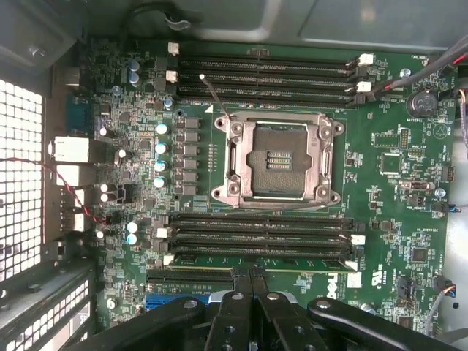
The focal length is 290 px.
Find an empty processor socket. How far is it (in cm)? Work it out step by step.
Position in the image: (276, 159)
Endpoints: (226, 158), (331, 163)
Apparent span = sqrt((331 - 226)**2 + (163 - 158)**2) = 105 px
Physical span ~ 8.3 cm
Distance from the camera = focal length * physical span / apparent span = 290 * 8.3 / 105 = 22.9 cm
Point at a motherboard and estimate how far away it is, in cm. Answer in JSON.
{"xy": [395, 190], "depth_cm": 23.4}
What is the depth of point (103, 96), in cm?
22.6
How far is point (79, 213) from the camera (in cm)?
21.5
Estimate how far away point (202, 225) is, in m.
0.230
